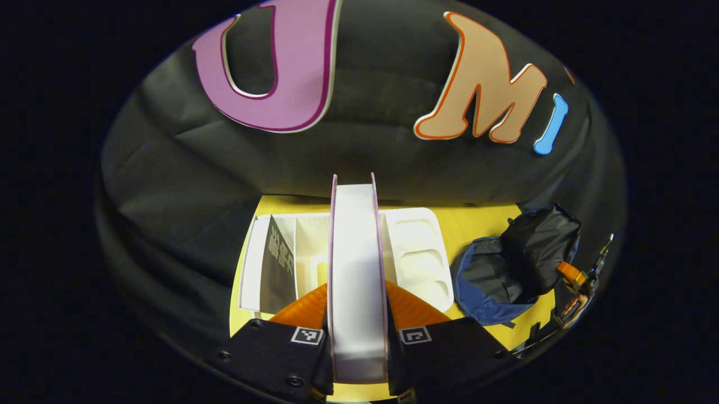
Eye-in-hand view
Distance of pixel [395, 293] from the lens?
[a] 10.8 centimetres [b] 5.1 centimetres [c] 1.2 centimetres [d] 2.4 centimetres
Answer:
[a]
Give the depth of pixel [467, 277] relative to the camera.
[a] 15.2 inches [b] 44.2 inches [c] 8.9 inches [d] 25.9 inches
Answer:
[a]
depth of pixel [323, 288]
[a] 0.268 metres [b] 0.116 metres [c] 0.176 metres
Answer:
[b]
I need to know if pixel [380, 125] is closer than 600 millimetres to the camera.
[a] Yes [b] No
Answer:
[a]
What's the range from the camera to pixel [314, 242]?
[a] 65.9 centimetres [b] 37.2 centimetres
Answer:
[b]
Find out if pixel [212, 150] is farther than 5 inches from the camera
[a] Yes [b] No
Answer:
[a]
